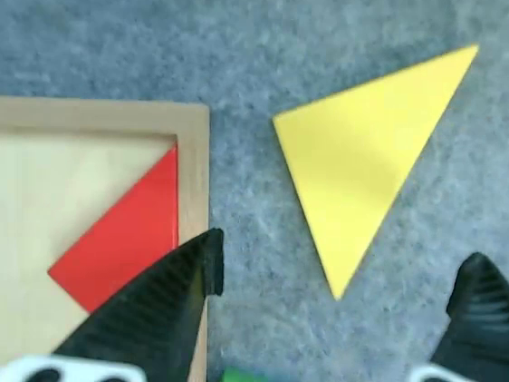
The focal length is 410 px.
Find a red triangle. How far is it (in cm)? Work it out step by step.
Pixel: (137, 231)
Endpoints: (72, 296), (177, 193)
Apparent span = √((177 - 72)² + (296 - 193)²) = 147 px
Actual span ≈ 5.4 cm
Depth = focal length × actual span / apparent span = 410 × 5.4 / 147 = 15.1 cm
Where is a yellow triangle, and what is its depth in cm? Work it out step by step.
Pixel: (352, 143)
Endpoints: (294, 109), (407, 172)
Apparent span = √((407 - 294)² + (172 - 109)²) = 129 px
Actual span ≈ 4.4 cm
Depth = focal length × actual span / apparent span = 410 × 4.4 / 129 = 14.0 cm
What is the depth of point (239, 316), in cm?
15.7
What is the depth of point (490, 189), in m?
0.142
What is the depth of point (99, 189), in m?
0.149
